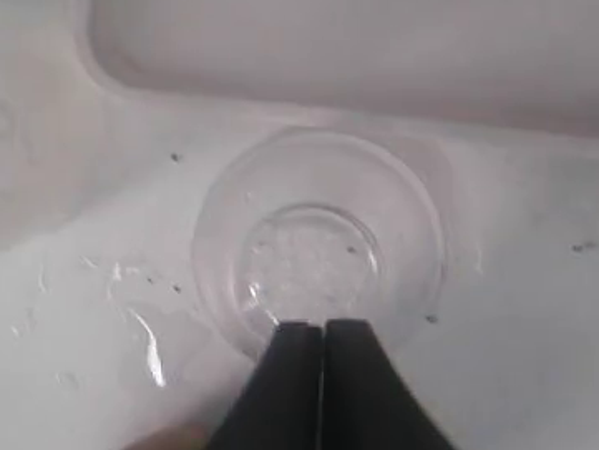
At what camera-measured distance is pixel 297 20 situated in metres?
0.291

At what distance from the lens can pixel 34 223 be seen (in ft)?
1.013

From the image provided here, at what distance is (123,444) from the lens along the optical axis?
319 mm

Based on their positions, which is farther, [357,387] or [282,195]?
[282,195]

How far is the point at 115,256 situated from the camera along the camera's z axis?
309 mm

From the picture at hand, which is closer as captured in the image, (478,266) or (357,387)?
(357,387)

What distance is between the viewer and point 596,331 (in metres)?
0.295

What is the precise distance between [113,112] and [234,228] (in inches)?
2.44

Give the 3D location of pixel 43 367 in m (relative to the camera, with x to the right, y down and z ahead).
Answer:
(-0.096, 0.053, 0.317)

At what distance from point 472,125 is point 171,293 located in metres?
0.126

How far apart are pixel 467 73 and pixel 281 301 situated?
0.350 ft

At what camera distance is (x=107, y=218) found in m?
0.307

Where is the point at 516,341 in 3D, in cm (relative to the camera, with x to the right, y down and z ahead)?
(7.8, 4.1, 29.8)

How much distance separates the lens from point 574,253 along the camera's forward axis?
0.291 m

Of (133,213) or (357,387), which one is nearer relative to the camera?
(357,387)

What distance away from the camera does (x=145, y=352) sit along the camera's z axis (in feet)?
1.026

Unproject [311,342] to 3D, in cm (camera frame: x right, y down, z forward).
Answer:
(0.2, 1.5, 10.8)

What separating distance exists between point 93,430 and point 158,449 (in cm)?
3.6

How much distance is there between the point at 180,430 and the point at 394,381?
226 millimetres

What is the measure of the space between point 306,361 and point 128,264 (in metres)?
0.216

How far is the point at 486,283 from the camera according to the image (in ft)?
0.972
